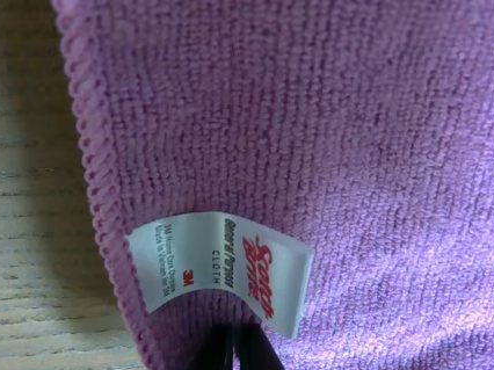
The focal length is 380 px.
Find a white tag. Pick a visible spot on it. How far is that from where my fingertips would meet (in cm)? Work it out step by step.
Where the fingertips would meet: pixel (230, 342), depth ~ 9.5 cm
White tag: pixel (205, 249), depth ~ 8.3 cm
Ahead = object depth - fingertip depth = 8.3 - 9.5 = -1.2 cm
Right of the fingertips ~ -0.5 cm
Down from the fingertips ~ -2.5 cm
Distance = sqrt(ahead**2 + right**2 + down**2) = sqrt((-1.2)**2 + (-0.5)**2 + (-2.5)**2) = 2.8 cm
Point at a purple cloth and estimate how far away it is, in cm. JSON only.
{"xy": [382, 125], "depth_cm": 7.4}
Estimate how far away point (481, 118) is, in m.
0.077
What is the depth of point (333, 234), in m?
0.084
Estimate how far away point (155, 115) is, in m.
0.067
